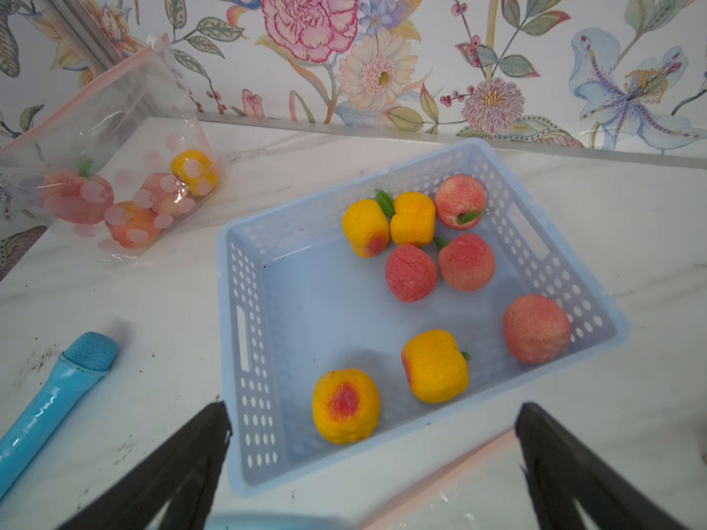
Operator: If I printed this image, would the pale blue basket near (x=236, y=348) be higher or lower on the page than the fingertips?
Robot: Higher
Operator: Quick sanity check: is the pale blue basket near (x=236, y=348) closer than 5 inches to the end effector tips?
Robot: No
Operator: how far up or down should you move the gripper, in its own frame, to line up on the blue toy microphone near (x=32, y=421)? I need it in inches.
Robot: Down: 8.0 inches
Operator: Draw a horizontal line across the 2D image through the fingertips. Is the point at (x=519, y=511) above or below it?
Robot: Below
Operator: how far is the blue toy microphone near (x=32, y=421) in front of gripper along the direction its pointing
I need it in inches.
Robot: ~5.6 inches
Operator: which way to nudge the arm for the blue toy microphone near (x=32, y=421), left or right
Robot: Left
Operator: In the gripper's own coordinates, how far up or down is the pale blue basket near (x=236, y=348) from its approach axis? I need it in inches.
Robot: Down: 4.4 inches
